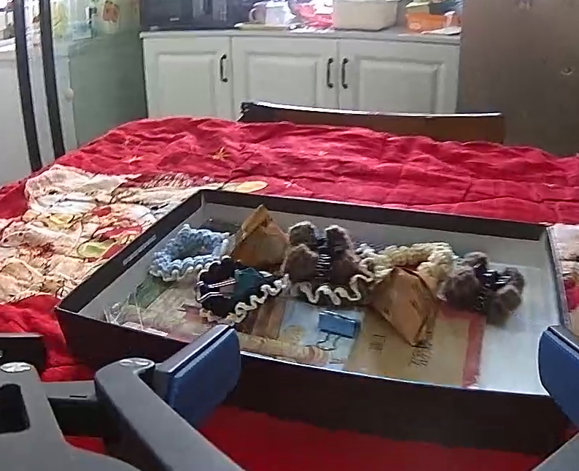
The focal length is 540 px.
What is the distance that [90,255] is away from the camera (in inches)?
19.13

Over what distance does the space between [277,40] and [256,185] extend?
4.958 ft

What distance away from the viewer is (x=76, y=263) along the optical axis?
469 mm

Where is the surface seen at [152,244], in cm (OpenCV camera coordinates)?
(-11.5, 0.8, 44.5)

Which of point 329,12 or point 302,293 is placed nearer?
point 302,293

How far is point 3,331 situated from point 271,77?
179.8 cm

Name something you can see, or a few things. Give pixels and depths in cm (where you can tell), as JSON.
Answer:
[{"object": "blue binder clip", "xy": [337, 326], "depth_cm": 35.9}, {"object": "cream scrunchie", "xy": [416, 263]}]

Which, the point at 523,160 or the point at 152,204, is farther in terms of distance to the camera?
the point at 523,160

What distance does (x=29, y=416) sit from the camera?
0.071 metres

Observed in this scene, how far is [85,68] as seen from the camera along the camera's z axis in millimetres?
2141

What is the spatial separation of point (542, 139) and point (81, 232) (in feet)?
4.239

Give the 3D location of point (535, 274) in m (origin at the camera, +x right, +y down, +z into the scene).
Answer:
(0.195, 0.033, 0.403)

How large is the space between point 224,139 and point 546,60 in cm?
102.7

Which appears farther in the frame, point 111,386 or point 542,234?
point 542,234

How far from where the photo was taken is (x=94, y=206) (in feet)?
1.931

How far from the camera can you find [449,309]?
1.225 feet

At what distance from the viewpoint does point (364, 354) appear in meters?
0.338

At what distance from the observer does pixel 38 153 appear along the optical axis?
77.13 inches
